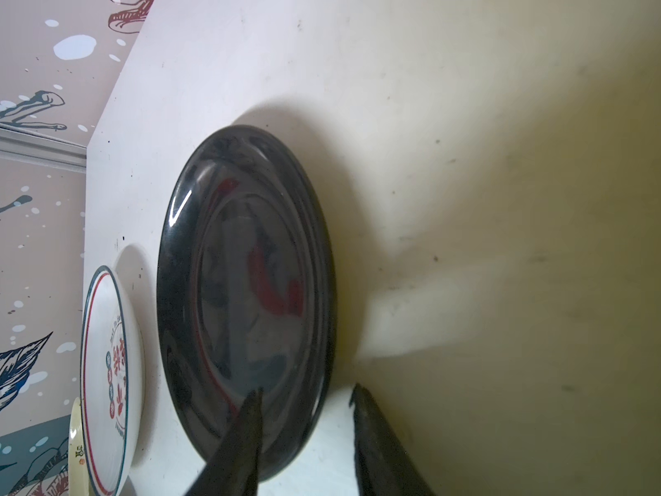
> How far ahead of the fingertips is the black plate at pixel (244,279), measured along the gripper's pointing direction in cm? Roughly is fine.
approximately 5 centimetres
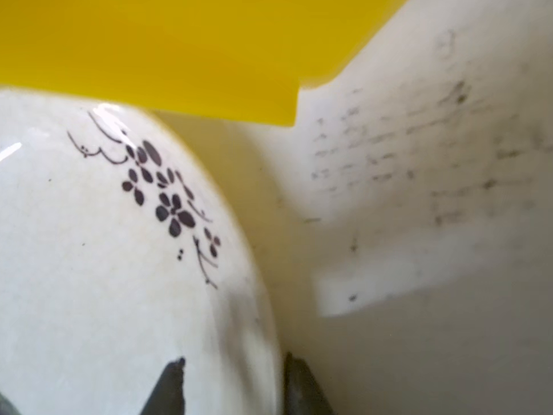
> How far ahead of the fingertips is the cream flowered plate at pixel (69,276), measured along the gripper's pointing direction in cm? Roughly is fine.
approximately 4 centimetres
